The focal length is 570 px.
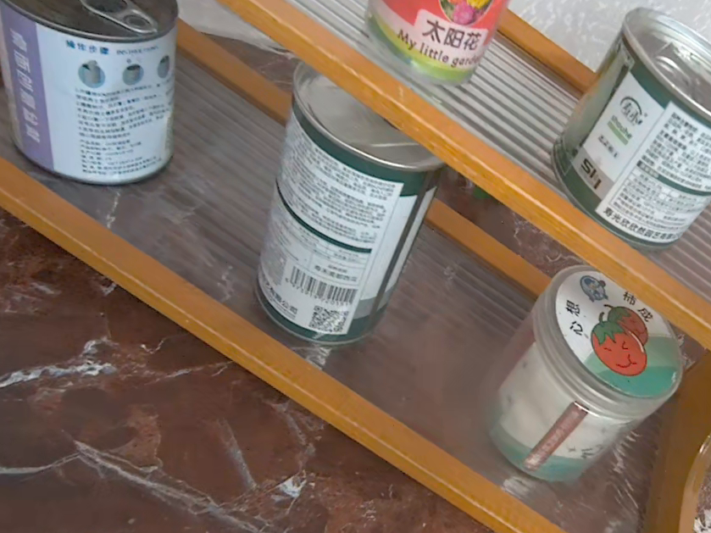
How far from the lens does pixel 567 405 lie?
26.1 centimetres

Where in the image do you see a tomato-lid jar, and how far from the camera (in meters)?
(591, 382), 0.245 meters

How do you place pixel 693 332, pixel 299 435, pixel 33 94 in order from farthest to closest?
pixel 33 94 → pixel 299 435 → pixel 693 332

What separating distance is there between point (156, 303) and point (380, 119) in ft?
0.47

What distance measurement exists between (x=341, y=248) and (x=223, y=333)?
0.242ft

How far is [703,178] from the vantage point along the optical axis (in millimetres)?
208

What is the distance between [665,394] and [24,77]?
1.098 ft

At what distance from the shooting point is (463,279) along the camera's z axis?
0.41 m

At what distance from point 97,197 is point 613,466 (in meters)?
0.34

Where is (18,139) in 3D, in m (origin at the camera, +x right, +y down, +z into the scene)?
(-0.167, -0.059, 0.369)

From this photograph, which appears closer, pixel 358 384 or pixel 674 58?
pixel 674 58

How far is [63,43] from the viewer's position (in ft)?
1.02

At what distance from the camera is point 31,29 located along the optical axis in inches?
12.16

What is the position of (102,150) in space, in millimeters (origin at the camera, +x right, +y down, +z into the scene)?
(-124, -54, 355)

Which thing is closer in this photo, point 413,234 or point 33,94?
point 413,234

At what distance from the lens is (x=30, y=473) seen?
27.7 cm

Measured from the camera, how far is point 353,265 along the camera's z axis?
0.29 metres

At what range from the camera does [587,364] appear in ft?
0.80
